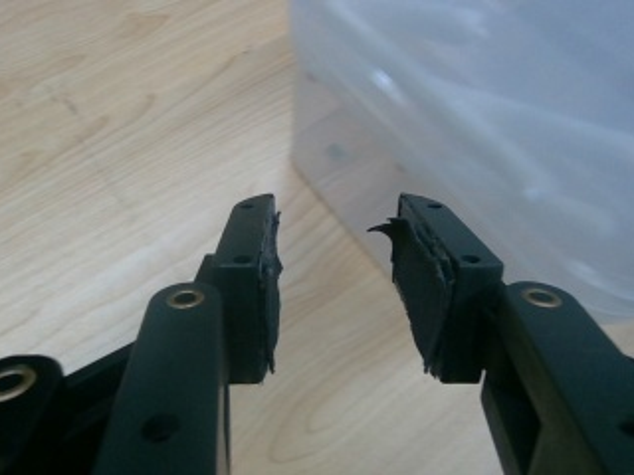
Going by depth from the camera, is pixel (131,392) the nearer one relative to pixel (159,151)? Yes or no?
yes

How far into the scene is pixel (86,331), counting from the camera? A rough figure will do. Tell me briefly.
Maybe 216 mm.

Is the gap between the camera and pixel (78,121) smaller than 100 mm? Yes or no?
no

